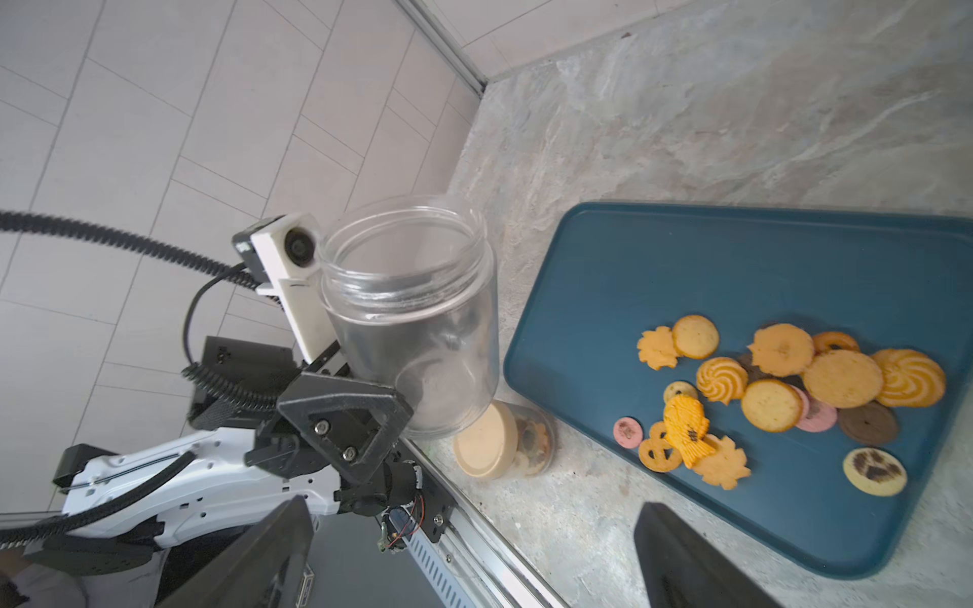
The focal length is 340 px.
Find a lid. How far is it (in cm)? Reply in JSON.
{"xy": [484, 446], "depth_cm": 38.1}
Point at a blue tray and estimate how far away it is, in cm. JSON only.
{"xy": [869, 275], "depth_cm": 28.4}
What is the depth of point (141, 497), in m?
0.330
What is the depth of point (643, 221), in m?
0.428
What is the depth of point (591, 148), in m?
0.517
